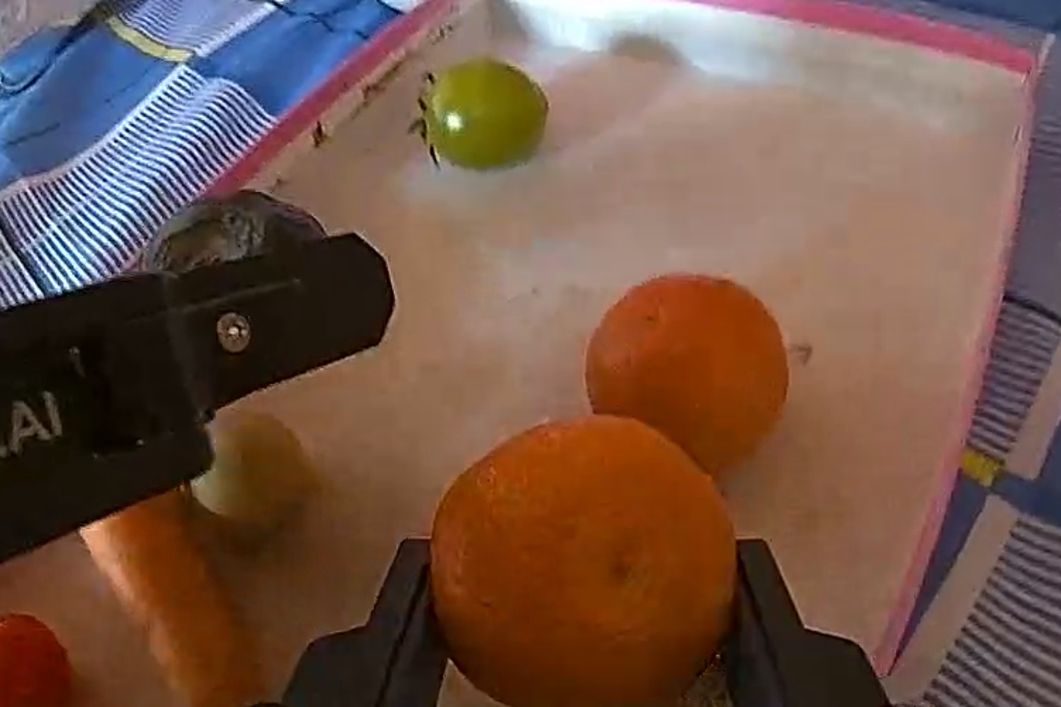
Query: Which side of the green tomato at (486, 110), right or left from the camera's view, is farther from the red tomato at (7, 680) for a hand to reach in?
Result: Right
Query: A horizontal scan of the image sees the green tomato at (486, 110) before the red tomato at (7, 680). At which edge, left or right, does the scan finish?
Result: Left
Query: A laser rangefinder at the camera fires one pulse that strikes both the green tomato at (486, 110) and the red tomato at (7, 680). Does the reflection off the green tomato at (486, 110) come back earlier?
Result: No
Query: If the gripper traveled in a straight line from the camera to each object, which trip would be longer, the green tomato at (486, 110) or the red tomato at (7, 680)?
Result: The green tomato
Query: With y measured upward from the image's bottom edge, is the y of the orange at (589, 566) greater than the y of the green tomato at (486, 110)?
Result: No
